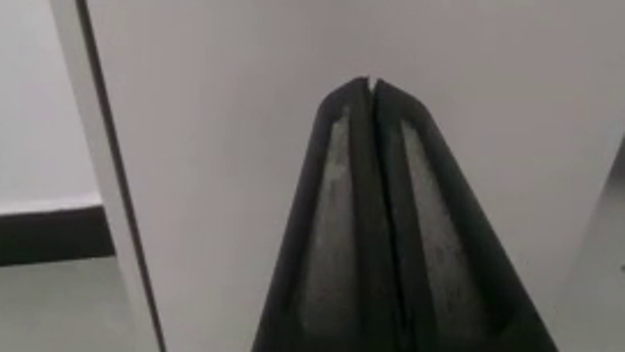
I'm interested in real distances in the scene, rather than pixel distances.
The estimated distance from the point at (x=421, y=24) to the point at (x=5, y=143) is 47 centimeters.
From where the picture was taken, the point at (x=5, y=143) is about 63 centimeters away.
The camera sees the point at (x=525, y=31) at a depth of 28 centimeters.
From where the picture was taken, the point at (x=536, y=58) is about 29 centimeters away.
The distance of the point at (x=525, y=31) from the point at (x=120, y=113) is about 15 centimeters.
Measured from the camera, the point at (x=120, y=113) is 27 centimeters away.
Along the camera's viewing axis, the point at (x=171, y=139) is 28 centimeters out.
